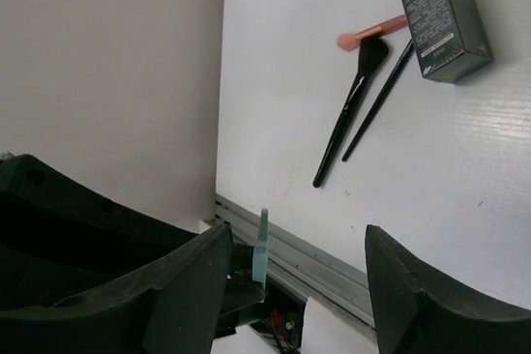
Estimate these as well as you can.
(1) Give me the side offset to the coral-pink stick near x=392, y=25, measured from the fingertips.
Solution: right by 8.4 cm
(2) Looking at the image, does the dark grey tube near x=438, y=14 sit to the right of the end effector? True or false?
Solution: true
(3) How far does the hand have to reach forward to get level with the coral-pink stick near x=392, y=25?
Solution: 28.1 cm
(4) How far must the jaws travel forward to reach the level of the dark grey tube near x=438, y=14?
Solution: 20.7 cm
